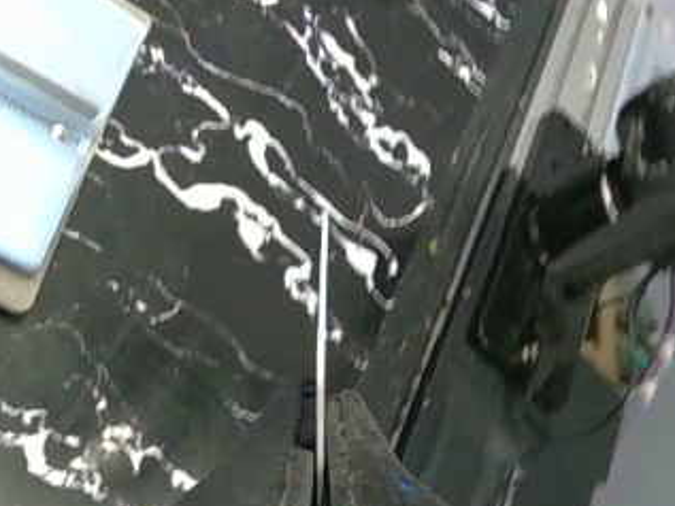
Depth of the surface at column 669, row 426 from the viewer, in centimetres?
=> 55.6
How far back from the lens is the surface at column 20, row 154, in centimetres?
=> 34.6
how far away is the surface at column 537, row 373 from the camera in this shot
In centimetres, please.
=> 48.4
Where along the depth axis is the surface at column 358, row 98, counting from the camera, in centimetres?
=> 49.2
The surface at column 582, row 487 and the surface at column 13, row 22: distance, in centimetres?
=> 35.7
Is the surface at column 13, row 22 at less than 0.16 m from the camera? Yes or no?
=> No
